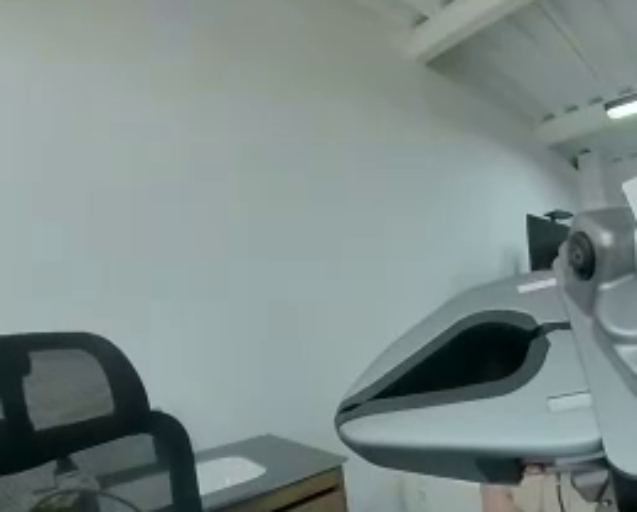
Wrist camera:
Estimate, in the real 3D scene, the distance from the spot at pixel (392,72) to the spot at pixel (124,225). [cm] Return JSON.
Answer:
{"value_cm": 183.3}
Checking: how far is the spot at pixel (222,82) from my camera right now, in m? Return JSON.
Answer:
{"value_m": 1.680}
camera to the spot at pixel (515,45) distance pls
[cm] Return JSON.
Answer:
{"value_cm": 261.7}
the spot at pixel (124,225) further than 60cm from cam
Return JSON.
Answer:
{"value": true}
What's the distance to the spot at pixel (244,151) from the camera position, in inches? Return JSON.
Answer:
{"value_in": 64.7}
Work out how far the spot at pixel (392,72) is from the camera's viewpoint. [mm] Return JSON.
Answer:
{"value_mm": 2342}
